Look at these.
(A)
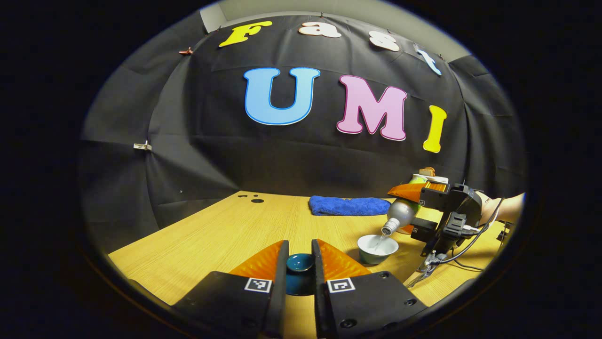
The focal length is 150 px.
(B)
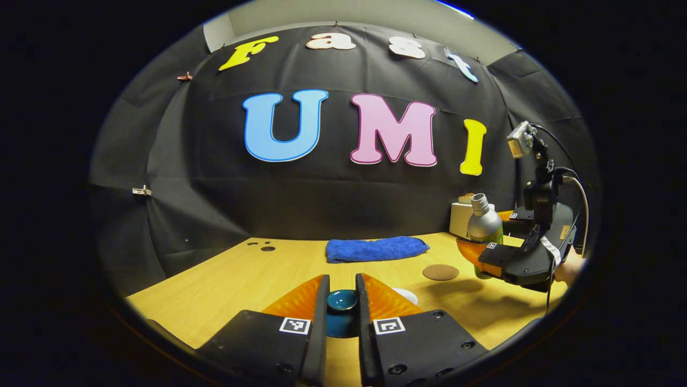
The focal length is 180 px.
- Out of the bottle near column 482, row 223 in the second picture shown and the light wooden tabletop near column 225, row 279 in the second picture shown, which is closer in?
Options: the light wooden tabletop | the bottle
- the bottle
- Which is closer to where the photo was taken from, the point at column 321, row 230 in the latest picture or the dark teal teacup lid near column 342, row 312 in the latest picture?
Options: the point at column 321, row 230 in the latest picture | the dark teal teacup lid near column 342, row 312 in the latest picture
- the dark teal teacup lid near column 342, row 312 in the latest picture
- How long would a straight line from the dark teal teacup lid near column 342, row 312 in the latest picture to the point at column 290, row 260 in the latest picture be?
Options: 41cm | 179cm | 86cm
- 41cm
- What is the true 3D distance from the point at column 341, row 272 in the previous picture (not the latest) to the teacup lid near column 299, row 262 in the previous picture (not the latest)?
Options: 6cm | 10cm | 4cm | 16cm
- 4cm
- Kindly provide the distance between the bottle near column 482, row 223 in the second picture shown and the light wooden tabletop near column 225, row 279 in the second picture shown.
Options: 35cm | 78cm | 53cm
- 53cm
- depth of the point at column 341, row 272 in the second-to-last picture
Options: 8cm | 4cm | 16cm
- 8cm
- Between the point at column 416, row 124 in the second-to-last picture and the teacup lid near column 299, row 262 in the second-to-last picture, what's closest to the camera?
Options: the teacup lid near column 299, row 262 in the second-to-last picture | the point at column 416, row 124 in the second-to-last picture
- the teacup lid near column 299, row 262 in the second-to-last picture
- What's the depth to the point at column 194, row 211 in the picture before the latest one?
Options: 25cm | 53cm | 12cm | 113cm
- 53cm
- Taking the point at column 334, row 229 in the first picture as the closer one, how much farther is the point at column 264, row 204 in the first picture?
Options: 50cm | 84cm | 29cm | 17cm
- 17cm
